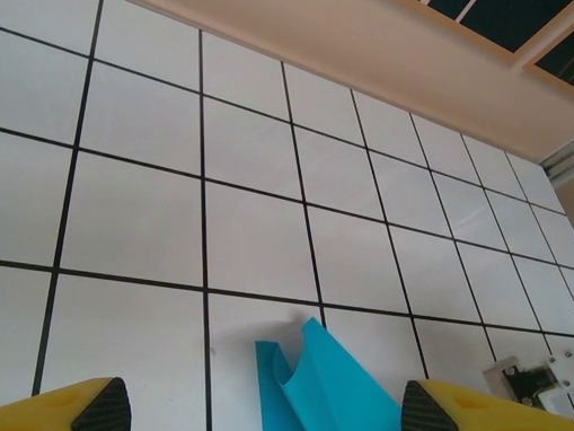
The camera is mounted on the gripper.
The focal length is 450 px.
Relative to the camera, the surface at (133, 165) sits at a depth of 33.8 cm.
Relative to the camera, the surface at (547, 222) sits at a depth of 66.0 cm.
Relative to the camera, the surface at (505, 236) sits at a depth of 57.5 cm.
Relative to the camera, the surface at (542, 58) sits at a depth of 62.0 cm.
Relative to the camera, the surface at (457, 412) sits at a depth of 7.4 cm.
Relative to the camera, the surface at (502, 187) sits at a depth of 64.3 cm.
